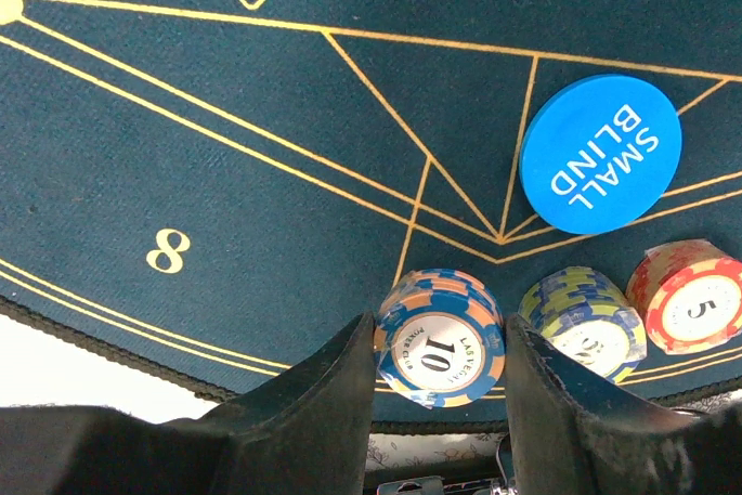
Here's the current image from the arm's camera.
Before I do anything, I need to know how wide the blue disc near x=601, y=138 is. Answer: Roughly 1.9 inches.
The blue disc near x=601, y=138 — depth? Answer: Roughly 5.5 inches.
